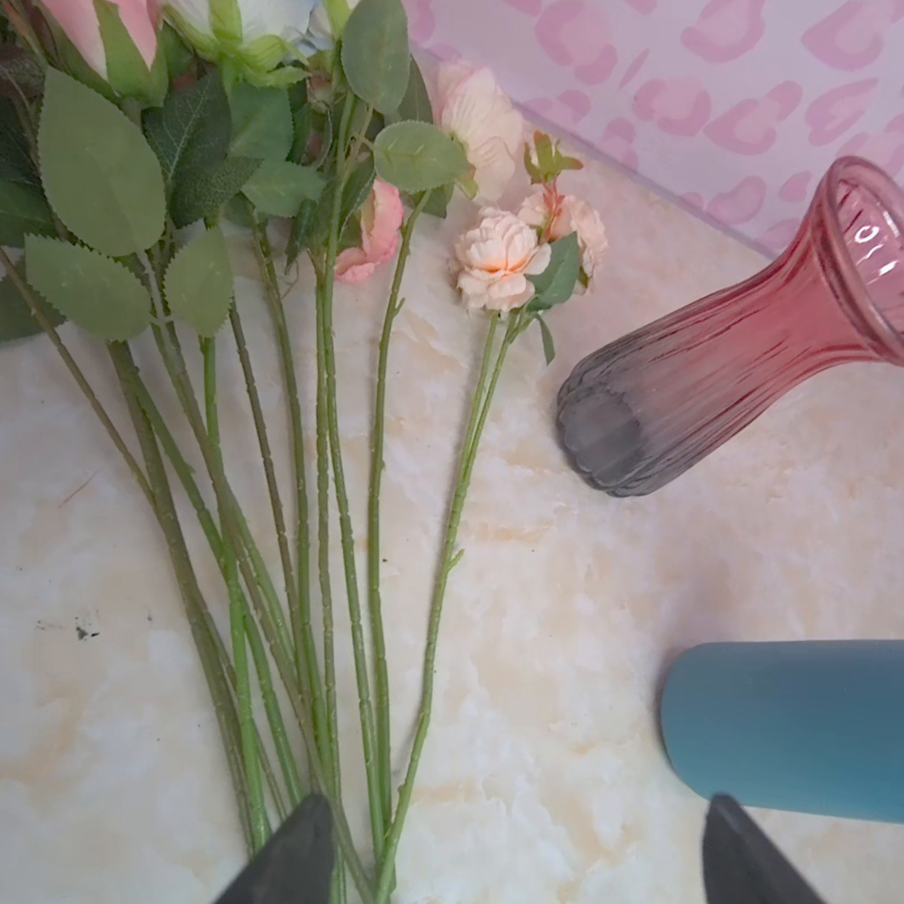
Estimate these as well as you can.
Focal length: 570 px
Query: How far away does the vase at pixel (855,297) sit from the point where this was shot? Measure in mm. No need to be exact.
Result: About 238 mm
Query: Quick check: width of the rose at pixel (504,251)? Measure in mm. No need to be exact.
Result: About 52 mm
